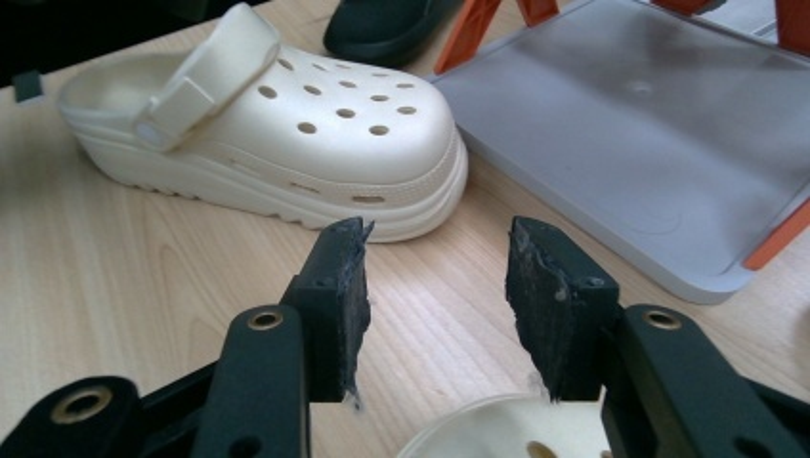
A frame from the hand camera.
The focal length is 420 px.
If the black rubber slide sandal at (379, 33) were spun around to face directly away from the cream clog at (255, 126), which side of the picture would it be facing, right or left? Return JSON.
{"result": "right"}
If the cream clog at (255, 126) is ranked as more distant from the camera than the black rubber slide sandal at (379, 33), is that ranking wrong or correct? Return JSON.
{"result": "wrong"}
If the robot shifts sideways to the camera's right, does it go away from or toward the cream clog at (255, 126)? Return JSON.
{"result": "away from"}
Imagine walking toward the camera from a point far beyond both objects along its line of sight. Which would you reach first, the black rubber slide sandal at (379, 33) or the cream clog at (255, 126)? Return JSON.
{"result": "the black rubber slide sandal"}
